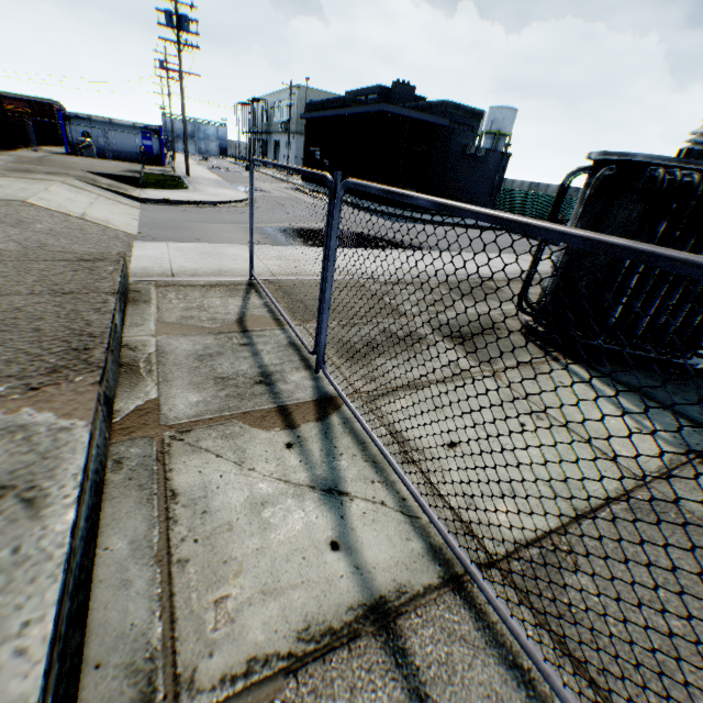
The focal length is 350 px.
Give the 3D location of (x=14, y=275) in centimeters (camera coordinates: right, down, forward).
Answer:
(-425, -96, 443)

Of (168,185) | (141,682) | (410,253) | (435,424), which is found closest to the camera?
(141,682)

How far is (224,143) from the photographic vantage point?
7162 centimetres

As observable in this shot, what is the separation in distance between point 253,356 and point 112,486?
2154mm

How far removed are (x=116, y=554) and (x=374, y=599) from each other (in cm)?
160

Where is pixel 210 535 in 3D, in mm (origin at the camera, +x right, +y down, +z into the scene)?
(-942, 1228, 2346)

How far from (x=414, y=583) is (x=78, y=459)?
2.22 m

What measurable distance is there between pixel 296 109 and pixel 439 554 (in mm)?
53322

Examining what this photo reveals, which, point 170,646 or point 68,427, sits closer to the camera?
point 170,646

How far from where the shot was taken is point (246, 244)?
10453mm

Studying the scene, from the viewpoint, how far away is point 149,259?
288 inches

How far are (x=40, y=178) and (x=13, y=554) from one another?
589 inches

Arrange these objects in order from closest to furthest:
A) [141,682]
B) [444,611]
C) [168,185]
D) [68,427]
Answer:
[141,682], [444,611], [68,427], [168,185]

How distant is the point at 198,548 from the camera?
2.26m

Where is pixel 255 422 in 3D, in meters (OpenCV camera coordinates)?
(-0.92, 0.68, 3.38)

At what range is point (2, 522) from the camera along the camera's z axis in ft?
5.73

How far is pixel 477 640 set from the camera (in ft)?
6.61

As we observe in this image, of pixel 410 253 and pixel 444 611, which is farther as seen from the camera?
pixel 410 253

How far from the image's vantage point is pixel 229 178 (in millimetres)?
30859

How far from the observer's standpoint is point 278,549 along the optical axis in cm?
232

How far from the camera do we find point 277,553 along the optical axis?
230 cm

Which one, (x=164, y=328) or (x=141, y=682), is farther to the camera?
(x=164, y=328)

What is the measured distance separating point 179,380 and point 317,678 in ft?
9.70
